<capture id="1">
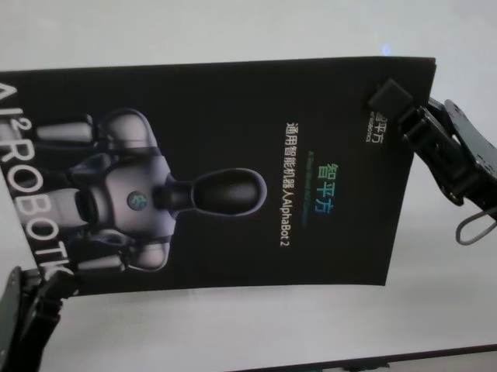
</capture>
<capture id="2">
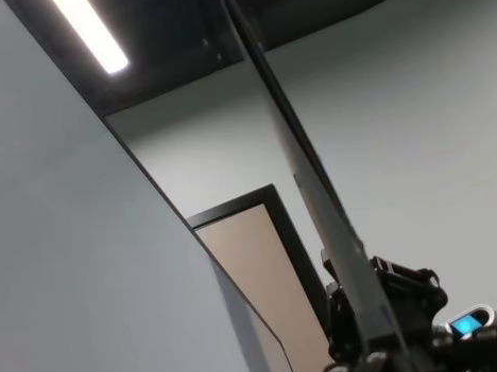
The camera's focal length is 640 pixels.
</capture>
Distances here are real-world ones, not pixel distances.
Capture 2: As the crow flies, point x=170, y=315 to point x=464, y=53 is 1.9 meters.
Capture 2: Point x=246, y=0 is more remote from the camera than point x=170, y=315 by 1.8 meters.
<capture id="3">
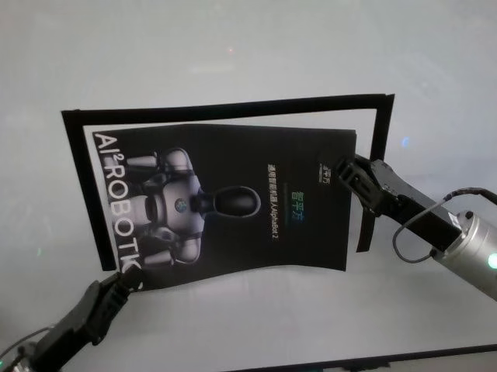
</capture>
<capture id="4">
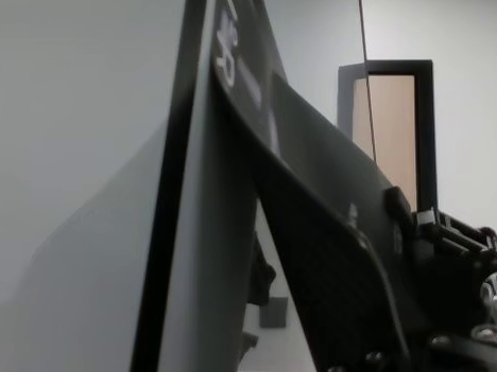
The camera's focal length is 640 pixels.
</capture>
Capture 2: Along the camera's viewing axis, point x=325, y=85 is 2.4 meters out.
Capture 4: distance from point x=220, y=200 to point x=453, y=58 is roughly 2.1 meters
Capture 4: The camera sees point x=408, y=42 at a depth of 2.2 meters.
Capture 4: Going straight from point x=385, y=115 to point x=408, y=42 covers 0.3 meters.
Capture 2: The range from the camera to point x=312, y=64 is 2.5 meters.
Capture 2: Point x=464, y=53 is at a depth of 2.3 meters.
